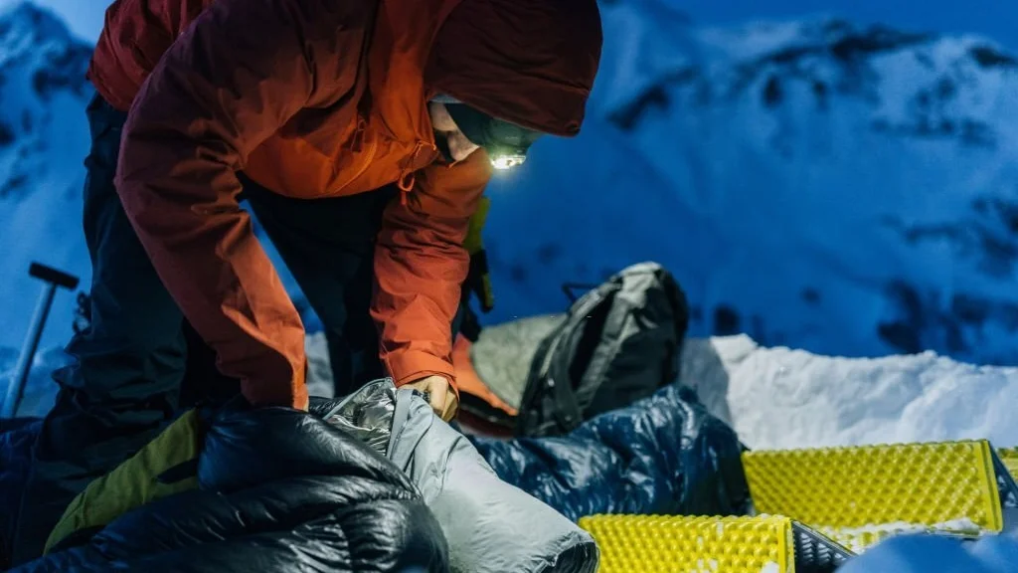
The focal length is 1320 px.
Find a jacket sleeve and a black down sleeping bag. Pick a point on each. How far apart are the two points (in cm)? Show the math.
Jacket sleeve: at (424, 269), depth ≈ 253.6 cm
Black down sleeping bag: at (632, 462), depth ≈ 257.9 cm
Difference in the image plane ≈ 55.0 cm
Depth difference = 257.9 - 253.6 = 4.3 cm
Total distance = sqrt(difference in the image plane^2 + depth difference^2) = sqrt(55.0^2 + 4.3^2) = 55.2 cm
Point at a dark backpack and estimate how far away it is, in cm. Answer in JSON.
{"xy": [606, 351], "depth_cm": 330.5}
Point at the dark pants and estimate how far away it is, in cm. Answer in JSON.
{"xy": [165, 340], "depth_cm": 237.9}
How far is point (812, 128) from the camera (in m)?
3.605
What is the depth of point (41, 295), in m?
3.225
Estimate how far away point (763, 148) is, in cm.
370.9
